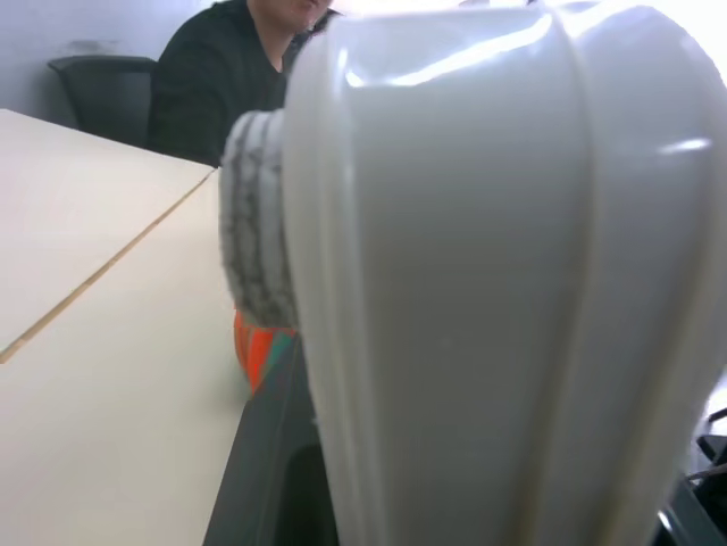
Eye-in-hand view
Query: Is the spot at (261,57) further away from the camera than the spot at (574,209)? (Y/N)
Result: Y
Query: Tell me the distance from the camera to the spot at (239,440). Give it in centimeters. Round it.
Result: 6cm
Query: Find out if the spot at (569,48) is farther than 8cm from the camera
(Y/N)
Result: N
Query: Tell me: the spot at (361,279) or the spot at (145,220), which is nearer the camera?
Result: the spot at (361,279)
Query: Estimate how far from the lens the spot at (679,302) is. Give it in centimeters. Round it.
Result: 5cm
